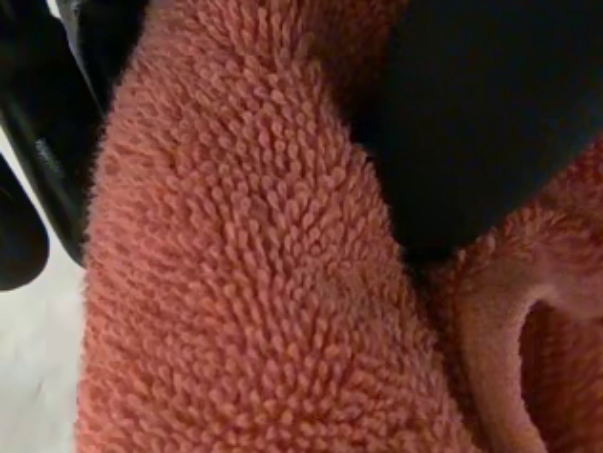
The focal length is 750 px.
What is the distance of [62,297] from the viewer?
1.901 ft

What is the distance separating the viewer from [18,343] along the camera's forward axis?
559 mm

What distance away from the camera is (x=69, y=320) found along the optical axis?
0.573m

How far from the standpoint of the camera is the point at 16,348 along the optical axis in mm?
557

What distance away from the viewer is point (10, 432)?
1.746 ft
